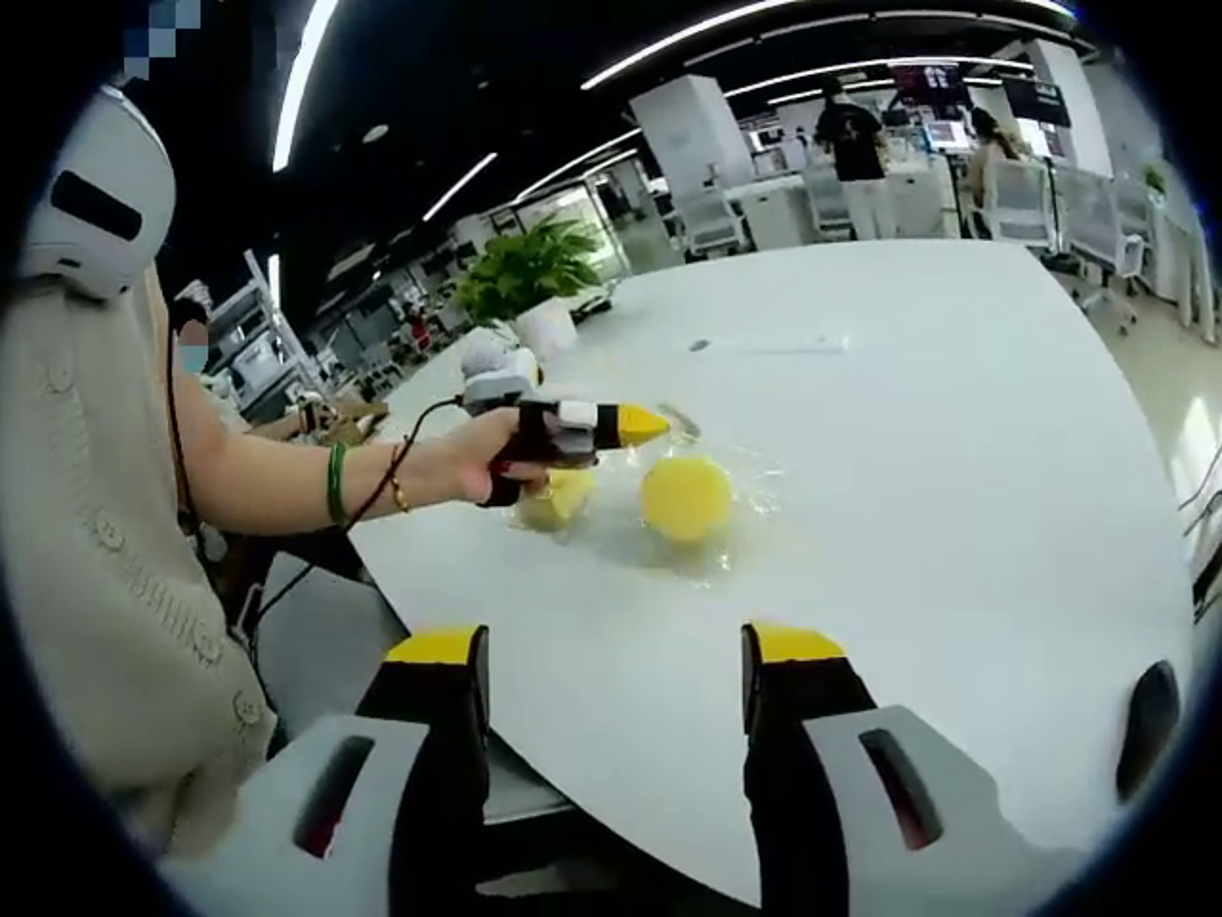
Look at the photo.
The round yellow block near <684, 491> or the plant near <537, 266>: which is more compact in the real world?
round yellow block
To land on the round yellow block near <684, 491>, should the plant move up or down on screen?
down
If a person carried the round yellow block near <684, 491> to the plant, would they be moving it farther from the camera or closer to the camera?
farther
